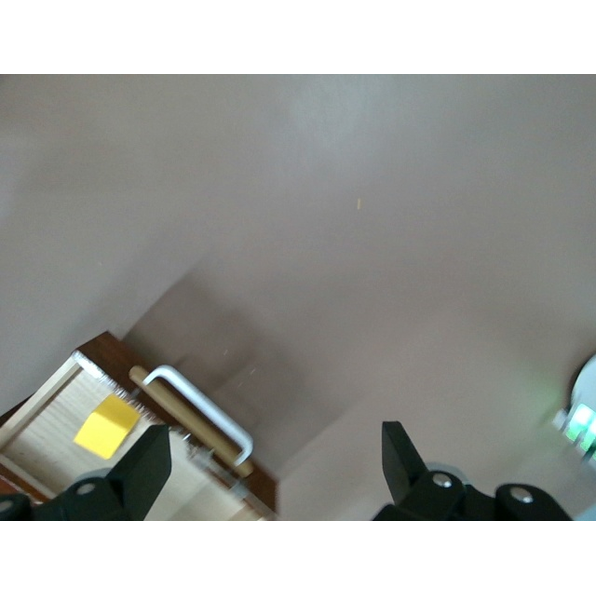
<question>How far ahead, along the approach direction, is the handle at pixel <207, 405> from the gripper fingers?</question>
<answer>0.293 meters.</answer>
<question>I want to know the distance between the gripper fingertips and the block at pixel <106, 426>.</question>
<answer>0.375 meters.</answer>
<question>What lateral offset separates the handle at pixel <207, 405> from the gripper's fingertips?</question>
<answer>Left 0.107 meters.</answer>
